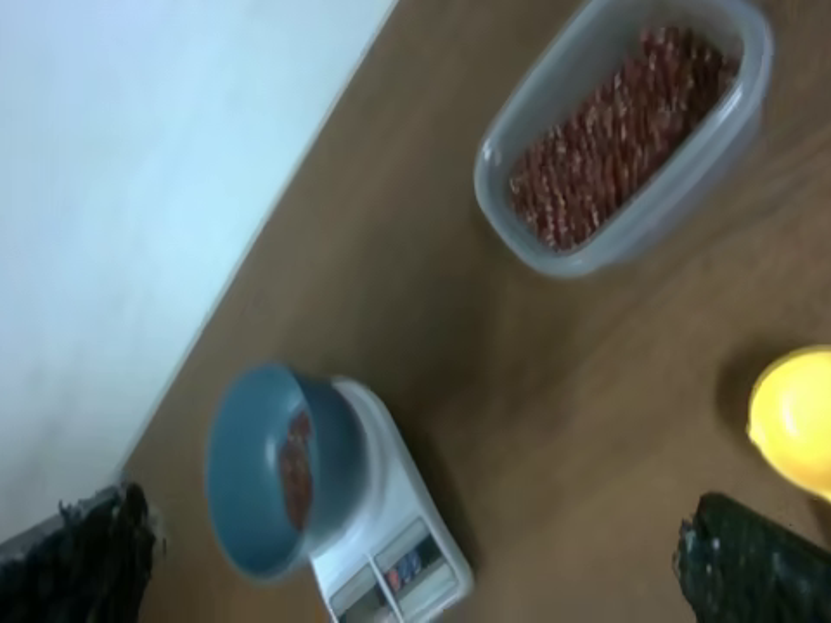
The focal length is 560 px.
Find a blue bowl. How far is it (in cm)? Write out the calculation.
Pixel: (274, 395)
Edge pixels: (245, 573), (316, 381)
Span in pixels = √((316 - 245)² + (573 - 381)²) = 205 px
Actual span ≈ 16.7 cm
Depth = focal length × actual span / span in pixels = 560 × 16.7 / 205 = 45.6 cm
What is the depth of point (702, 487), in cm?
31.0
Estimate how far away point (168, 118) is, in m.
0.556
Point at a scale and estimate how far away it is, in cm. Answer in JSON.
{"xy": [392, 571], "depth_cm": 44.1}
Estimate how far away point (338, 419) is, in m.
0.424
